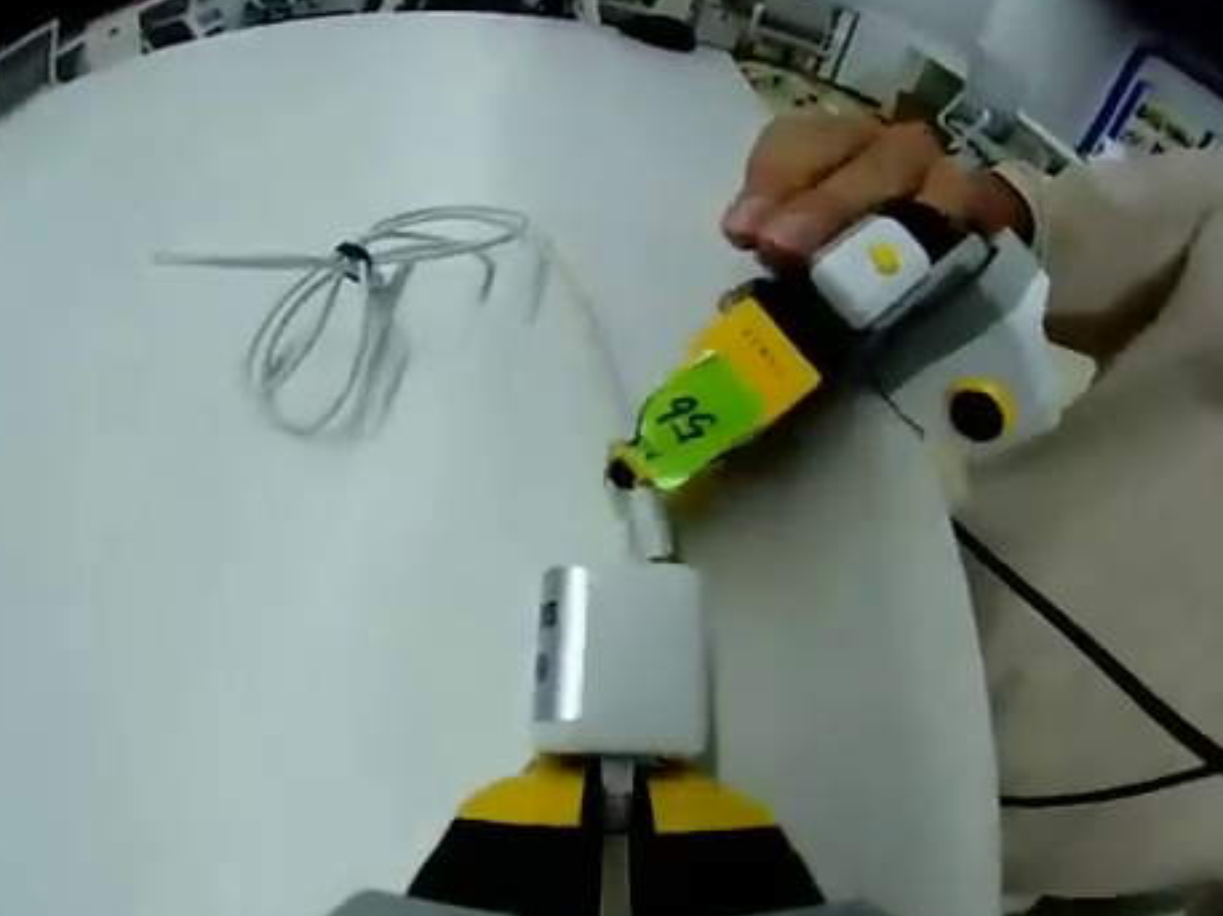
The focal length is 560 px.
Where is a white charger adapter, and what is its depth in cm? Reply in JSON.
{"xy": [623, 652], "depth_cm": 10.9}
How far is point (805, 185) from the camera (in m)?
0.143
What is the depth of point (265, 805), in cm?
10.7
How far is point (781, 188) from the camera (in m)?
0.143
